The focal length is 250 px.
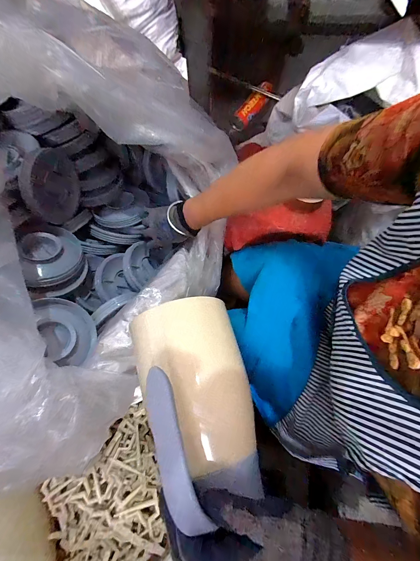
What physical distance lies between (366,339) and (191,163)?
42.6cm

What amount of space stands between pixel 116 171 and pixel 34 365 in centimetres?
46.4

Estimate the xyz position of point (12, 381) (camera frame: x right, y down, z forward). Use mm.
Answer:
(-226, 115, 286)

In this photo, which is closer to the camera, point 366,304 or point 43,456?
point 366,304

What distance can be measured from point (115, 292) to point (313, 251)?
42.5 cm

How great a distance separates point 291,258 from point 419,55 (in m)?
0.47

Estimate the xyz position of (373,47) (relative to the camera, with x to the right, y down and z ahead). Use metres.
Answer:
(0.316, -0.449, 0.482)

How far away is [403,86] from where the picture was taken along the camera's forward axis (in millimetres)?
510

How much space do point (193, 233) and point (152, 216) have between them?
9.2cm

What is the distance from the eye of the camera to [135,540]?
0.38m

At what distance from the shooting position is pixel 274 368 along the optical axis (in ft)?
1.30

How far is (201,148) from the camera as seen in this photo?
0.49m

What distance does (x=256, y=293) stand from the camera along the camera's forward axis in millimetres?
425

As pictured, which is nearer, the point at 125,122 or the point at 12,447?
the point at 12,447

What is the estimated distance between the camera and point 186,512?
19.9cm

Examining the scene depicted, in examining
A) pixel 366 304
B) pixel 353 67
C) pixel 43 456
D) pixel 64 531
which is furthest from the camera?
pixel 353 67

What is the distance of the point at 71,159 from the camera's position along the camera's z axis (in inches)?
21.03

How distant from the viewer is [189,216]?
0.47 meters

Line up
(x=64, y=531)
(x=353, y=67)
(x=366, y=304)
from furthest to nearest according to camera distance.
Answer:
(x=353, y=67)
(x=64, y=531)
(x=366, y=304)

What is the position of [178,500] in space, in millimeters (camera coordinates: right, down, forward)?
(-25, 176, 200)

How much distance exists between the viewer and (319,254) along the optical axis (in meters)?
0.42

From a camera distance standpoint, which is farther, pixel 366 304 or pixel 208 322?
pixel 208 322

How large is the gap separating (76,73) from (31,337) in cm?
37.0
